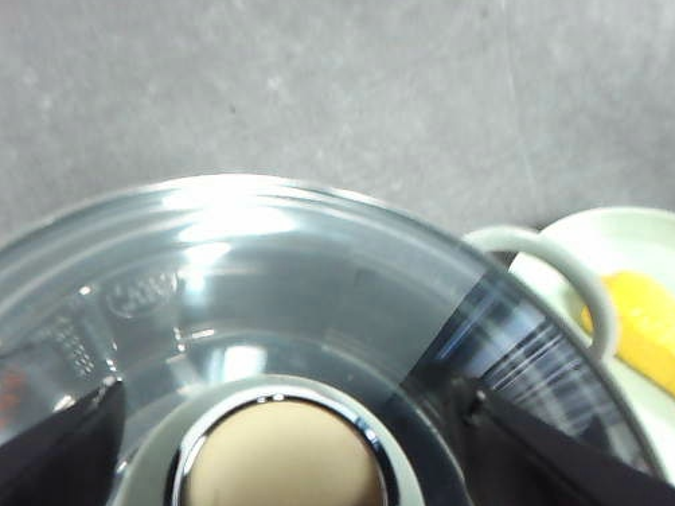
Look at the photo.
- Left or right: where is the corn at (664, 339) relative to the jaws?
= right
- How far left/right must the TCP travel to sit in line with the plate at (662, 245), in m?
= right by 0.233
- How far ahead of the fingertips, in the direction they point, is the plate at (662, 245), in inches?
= 9.9
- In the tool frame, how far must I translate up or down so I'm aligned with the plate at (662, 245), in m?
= down by 0.046
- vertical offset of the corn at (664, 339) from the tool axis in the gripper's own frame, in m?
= down by 0.072
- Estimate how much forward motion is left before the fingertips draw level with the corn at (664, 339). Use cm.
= 17.2
